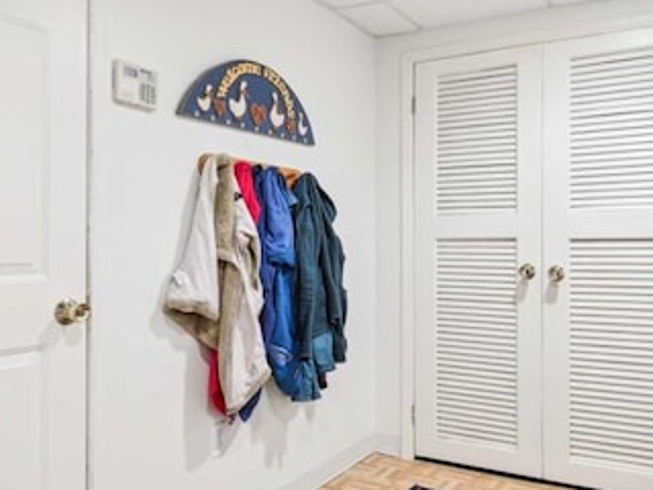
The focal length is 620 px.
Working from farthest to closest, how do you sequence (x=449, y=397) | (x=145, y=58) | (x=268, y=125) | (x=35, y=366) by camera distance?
(x=449, y=397), (x=268, y=125), (x=145, y=58), (x=35, y=366)

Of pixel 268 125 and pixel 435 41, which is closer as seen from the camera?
pixel 268 125

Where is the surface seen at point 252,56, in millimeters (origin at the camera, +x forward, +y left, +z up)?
(2540, 293, 761)

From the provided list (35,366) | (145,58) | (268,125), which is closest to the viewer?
(35,366)

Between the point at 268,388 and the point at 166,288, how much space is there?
72cm

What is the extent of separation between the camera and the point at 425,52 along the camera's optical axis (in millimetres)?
3243

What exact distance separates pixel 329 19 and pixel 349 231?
104 centimetres

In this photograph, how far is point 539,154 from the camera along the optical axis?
114 inches

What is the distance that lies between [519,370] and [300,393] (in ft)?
3.66

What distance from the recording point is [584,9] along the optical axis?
9.25 feet

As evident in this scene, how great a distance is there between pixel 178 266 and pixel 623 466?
7.01 ft

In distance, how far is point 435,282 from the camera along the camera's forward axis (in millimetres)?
3202

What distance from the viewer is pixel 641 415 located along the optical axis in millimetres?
2660

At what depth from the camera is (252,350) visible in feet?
7.55

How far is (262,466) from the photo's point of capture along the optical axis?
101 inches

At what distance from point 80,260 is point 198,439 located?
2.65ft

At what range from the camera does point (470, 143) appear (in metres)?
3.11

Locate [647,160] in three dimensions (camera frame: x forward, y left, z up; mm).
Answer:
(2660, -1434, 376)

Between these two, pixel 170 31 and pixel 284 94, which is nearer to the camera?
pixel 170 31

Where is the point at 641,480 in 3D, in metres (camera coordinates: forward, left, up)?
(2.65, -1.41, -1.05)

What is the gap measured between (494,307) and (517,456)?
0.73 meters

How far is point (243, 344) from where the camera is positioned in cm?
229

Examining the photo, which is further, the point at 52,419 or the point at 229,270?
the point at 229,270
